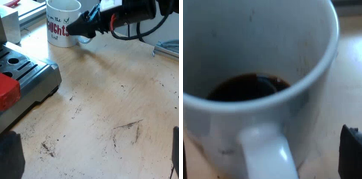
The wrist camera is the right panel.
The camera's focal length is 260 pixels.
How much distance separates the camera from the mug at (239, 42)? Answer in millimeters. 172 mm from the camera.
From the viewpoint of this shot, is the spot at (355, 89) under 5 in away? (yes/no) no
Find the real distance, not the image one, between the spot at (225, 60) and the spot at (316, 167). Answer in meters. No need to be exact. 0.09 m
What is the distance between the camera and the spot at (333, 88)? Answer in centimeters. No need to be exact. 21 cm.
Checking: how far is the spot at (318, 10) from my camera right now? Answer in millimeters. Its depth is about 131 mm.
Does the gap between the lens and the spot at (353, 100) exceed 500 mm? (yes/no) no
